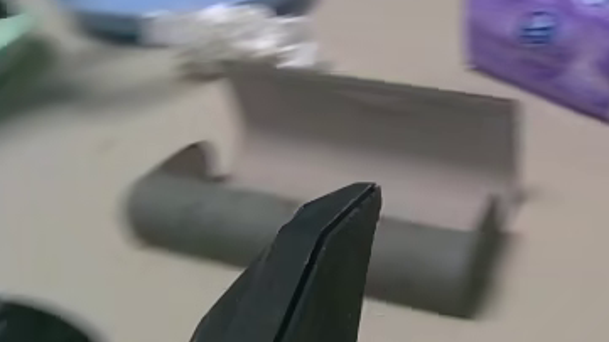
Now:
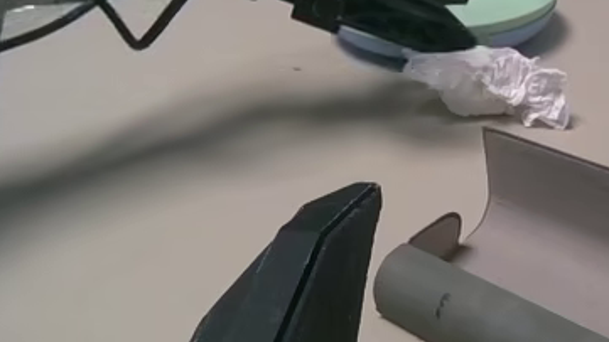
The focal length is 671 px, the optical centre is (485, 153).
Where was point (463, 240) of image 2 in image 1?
[225, 166]
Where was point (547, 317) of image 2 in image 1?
[291, 202]
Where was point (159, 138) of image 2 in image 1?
out of view
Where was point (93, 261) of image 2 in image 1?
out of view
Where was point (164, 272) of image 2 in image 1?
out of view
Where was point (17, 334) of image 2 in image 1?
out of view
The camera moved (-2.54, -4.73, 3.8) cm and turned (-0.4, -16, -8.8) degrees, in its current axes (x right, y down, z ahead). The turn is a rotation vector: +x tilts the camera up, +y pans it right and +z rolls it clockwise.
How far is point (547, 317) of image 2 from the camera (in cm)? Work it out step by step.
Match in image 1: (291, 202)
Lens distortion: small
Corrected for the turn = (291, 202) rotated by (0.4, 16, 8.8) degrees = (478, 180)
Disparity in y = 180 - 317 = -137 px
Pixels from centre = 180 - 153 = 27 px
Depth = (focal length * move down - pixels from centre * move ahead) / disparity = (671 * (-4.73) - 27 * 3.8) / (-137) = (-3173.83 - 102.6) / (-137) = -3276.43 / (-137) = 23.9 cm
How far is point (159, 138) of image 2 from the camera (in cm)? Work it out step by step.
Match in image 1: out of view, so can't triangulate
Depth by eye ≈ 38.8 cm
